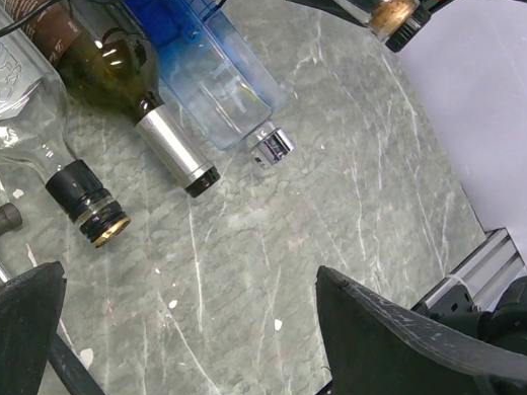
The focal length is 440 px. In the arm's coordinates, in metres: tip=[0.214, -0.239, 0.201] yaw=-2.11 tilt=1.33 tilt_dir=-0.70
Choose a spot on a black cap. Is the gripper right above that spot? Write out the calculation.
Black cap: pixel (206, 180)
Where the gripper would land: (52, 338)
Gap right in the image ~ 0.077 m
Gap up in the image ~ 0.110 m
Image right, in the arm's axes = (cos(yaw), sin(yaw)) = (cos(-2.11), sin(-2.11)) = (-0.513, -0.858)
Image up, in the arm's axes = (-sin(yaw), cos(yaw)) = (0.858, -0.513)
Move = gap right * image right + gap up * image up = 0.077 * (-0.513, -0.858) + 0.110 * (0.858, -0.513) = (0.055, -0.122) m
Goal = tip + move = (0.214, -0.239) + (0.055, -0.122) = (0.269, -0.361) m
Length of the move = sqrt(0.055**2 + (-0.122)**2) = 0.134 m
Lined up (within 0.02 m)? 0.134 >= 0.02, so no
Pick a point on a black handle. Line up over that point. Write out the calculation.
Black handle: pixel (83, 388)
Where the gripper would land: (52, 338)
Gap right in the image ~ 0.023 m
Gap up in the image ~ -0.032 m
Image right, in the arm's axes = (cos(yaw), sin(yaw)) = (cos(-2.11), sin(-2.11)) = (-0.513, -0.858)
Image up, in the arm's axes = (-sin(yaw), cos(yaw)) = (0.858, -0.513)
Move = gap right * image right + gap up * image up = 0.023 * (-0.513, -0.858) + (-0.032) * (0.858, -0.513) = (-0.039, -0.003) m
Goal = tip + move = (0.214, -0.239) + (-0.039, -0.003) = (0.175, -0.242) m
Length of the move = sqrt((-0.039)**2 + (-0.003)**2) = 0.039 m
Lined up before moving (within 0.02 m)? 0.039 >= 0.02, so no
